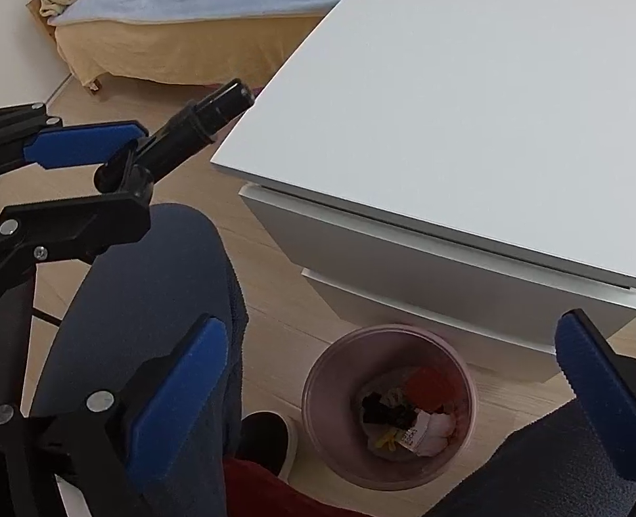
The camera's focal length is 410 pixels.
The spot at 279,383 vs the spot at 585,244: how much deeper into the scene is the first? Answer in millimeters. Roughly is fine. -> 529 mm.
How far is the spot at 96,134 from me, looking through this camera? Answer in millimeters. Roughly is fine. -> 151 mm.
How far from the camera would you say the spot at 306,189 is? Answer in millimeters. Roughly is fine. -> 276 mm.
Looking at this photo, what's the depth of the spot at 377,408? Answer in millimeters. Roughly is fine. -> 604 mm.
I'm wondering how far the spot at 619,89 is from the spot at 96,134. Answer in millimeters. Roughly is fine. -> 347 mm.
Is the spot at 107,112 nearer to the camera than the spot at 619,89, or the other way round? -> The spot at 619,89.
